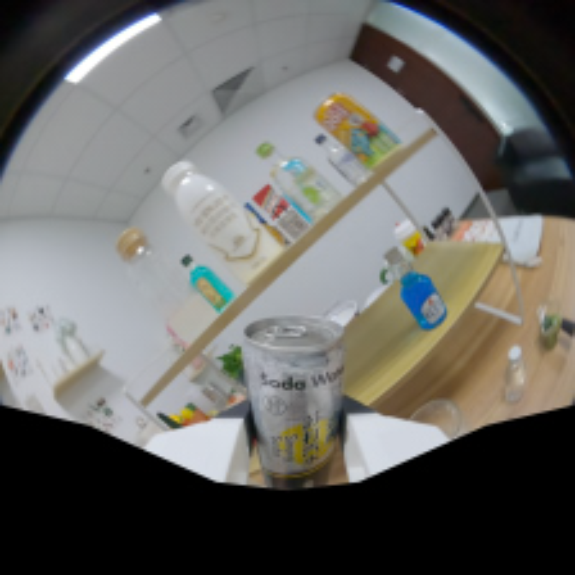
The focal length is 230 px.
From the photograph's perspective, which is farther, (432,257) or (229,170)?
(229,170)

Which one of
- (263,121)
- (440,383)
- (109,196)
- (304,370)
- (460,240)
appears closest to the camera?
(304,370)

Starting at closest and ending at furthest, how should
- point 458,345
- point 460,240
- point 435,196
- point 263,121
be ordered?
point 458,345 < point 460,240 < point 263,121 < point 435,196

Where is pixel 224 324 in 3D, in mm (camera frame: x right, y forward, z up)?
(-53, 183, -30)

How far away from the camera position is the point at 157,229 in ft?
6.371

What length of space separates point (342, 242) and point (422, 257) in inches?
66.69

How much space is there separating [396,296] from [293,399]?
11.84 inches

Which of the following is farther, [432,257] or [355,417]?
[432,257]

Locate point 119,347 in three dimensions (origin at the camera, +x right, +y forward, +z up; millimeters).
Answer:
(-949, 966, -332)

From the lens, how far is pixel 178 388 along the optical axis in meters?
1.156

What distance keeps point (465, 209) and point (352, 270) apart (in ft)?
5.684

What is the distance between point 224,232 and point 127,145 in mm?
1821

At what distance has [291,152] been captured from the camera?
1.842 m

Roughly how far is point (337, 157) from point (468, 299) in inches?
9.90

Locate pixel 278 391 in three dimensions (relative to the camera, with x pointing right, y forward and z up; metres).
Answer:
(-0.004, 0.085, -0.042)

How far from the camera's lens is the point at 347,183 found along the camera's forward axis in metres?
1.892

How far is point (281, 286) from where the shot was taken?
204.5cm

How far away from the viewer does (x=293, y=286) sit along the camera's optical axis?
2.046 meters

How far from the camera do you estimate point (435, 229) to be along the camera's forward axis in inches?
23.77

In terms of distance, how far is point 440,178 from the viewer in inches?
73.14

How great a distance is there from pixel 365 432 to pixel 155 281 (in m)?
0.219

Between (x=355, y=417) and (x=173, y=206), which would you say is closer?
(x=355, y=417)

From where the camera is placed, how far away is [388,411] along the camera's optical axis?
0.333m
